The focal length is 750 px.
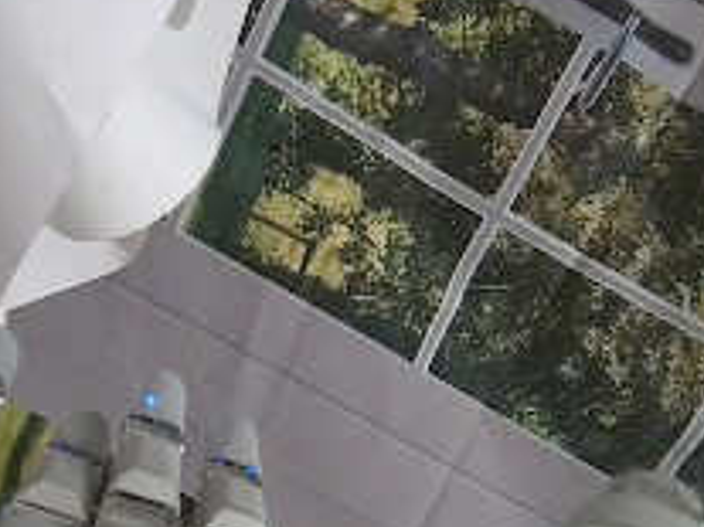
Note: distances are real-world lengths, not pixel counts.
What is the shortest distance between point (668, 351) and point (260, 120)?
13.00 inches

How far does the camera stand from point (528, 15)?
0.57m

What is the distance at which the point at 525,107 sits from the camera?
0.58 m

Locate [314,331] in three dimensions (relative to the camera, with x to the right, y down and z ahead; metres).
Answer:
(-0.029, 0.047, 0.545)

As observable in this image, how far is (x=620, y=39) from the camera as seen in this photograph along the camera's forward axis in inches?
22.81

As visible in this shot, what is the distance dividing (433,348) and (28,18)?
0.42 meters

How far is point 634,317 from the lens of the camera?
1.908ft

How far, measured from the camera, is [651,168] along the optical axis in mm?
581

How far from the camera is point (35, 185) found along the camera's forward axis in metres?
0.19

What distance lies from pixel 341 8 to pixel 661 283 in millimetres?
287

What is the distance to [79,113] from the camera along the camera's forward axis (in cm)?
19.0

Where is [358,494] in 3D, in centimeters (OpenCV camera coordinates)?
(0.4, 15.8, 54.5)

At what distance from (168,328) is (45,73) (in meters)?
0.35

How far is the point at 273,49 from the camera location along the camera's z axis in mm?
552

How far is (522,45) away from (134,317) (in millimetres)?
318

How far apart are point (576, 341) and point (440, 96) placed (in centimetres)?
19.0

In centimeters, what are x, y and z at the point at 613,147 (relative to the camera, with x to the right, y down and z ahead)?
(17.7, -6.8, 58.0)

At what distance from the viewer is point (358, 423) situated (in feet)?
1.80
